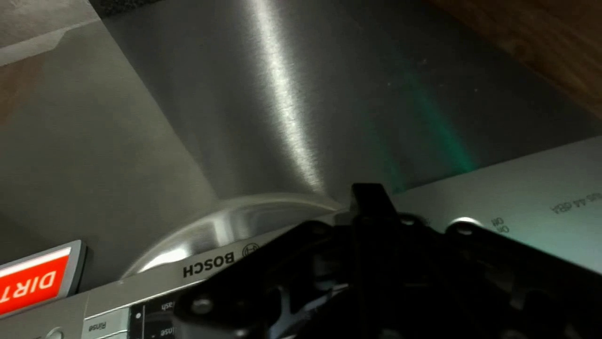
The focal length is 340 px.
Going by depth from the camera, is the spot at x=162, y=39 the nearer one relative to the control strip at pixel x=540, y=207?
No.
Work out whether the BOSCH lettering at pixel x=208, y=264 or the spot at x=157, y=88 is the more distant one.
The spot at x=157, y=88.
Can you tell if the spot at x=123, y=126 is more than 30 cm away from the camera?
Yes.
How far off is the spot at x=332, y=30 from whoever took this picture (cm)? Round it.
45 cm.
